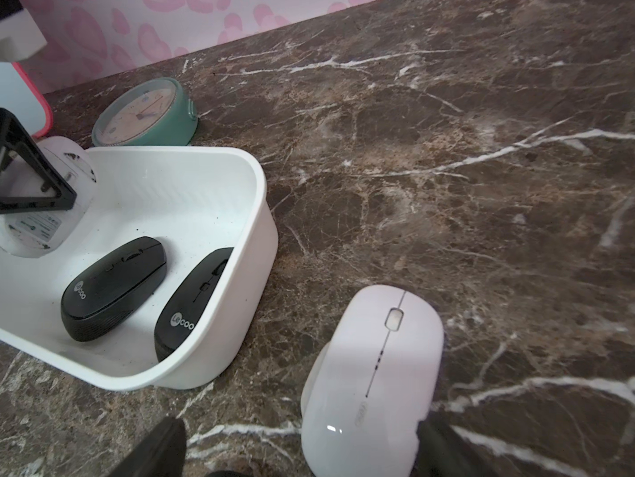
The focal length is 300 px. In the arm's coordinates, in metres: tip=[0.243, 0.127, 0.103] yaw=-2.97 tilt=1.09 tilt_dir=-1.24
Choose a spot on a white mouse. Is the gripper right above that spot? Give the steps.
White mouse: pixel (366, 398)
Spot straight below the gripper: (335, 452)
Error right in the image ≈ 0.018 m
Error up in the image ≈ 0.021 m
Image right, in the arm's axes = (cos(yaw), sin(yaw)) = (cos(-2.97), sin(-2.97)) = (-0.985, -0.171)
Image up, in the arm's axes = (-sin(yaw), cos(yaw)) = (0.171, -0.985)
Move = error right · image right + error up · image up = 0.018 · (-0.985, -0.171) + 0.021 · (0.171, -0.985) = (-0.014, -0.024) m
Goal = tip + move = (0.243, 0.127) + (-0.014, -0.024) = (0.229, 0.103) m
Distance to move = √((-0.014)² + (-0.024)²) = 0.028 m
Lined up (within 0.02 m)? 0.028 ≥ 0.02, so no
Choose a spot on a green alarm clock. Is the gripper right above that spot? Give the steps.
Green alarm clock: pixel (152, 117)
Spot straight below the gripper: (335, 452)
Error right in the image ≈ -0.194 m
Error up in the image ≈ 0.318 m
Image right, in the arm's axes = (cos(yaw), sin(yaw)) = (cos(-2.97), sin(-2.97)) = (-0.985, -0.171)
Image up, in the arm's axes = (-sin(yaw), cos(yaw)) = (0.171, -0.985)
Move = error right · image right + error up · image up = -0.194 · (-0.985, -0.171) + 0.318 · (0.171, -0.985) = (0.245, -0.280) m
Goal = tip + move = (0.243, 0.127) + (0.245, -0.280) = (0.488, -0.153) m
Distance to move = √(0.245² + (-0.280)²) = 0.372 m
Lined up (within 0.02 m)? 0.372 ≥ 0.02, so no
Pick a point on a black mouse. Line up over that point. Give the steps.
Black mouse: pixel (116, 284)
Spot straight below the gripper: (335, 452)
Error right in the image ≈ -0.170 m
Error up in the image ≈ 0.110 m
Image right, in the arm's axes = (cos(yaw), sin(yaw)) = (cos(-2.97), sin(-2.97)) = (-0.985, -0.171)
Image up, in the arm's axes = (-sin(yaw), cos(yaw)) = (0.171, -0.985)
Move = error right · image right + error up · image up = -0.170 · (-0.985, -0.171) + 0.110 · (0.171, -0.985) = (0.186, -0.079) m
Goal = tip + move = (0.243, 0.127) + (0.186, -0.079) = (0.429, 0.048) m
Distance to move = √(0.186² + (-0.079)²) = 0.202 m
Lined up before the move (within 0.02 m)? 0.202 ≥ 0.02, so no
